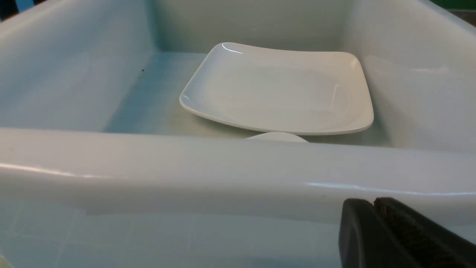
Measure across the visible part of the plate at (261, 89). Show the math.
True span ~ 23.5 cm
Opposite edges: (188, 82), (370, 97)
Span in pixels = sqrt((370 - 188)**2 + (97 - 82)**2) = 183 px
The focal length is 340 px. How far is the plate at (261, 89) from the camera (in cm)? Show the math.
Distance from the camera = focal length * true span / span in pixels = 340 * 23.5 / 183 = 43.7 cm
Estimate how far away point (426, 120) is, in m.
0.325
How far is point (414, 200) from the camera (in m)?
0.115
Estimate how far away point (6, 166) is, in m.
0.124
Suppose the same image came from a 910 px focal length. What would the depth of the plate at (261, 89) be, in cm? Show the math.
Distance from the camera = focal length * true span / span in pixels = 910 * 23.5 / 183 = 116.9 cm
